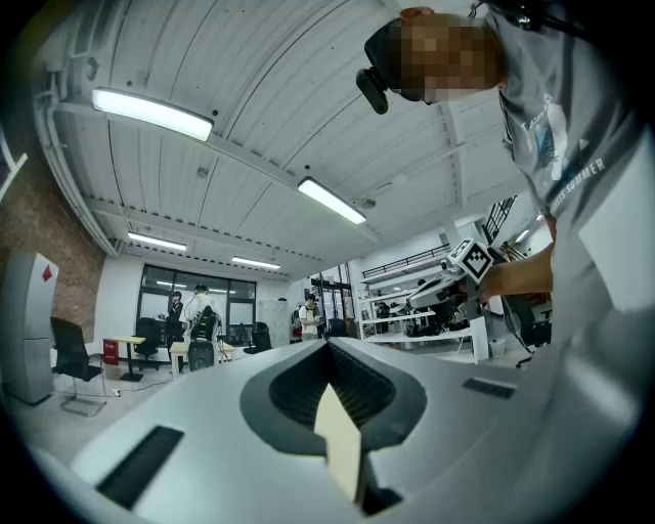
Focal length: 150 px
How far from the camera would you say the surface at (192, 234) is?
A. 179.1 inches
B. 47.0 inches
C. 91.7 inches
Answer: C
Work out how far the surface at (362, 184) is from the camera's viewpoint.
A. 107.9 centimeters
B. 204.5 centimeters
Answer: B
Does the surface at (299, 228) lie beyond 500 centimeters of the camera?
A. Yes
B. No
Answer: B
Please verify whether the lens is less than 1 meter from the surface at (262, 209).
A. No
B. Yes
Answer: A
